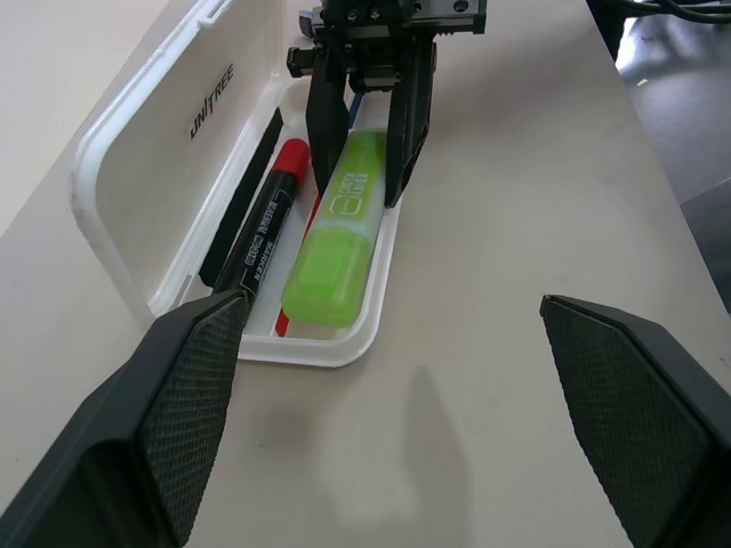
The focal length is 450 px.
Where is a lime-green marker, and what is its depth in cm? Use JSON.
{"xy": [326, 284], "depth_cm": 15.9}
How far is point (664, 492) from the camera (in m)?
0.064
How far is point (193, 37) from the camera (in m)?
0.164
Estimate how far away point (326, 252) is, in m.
0.168
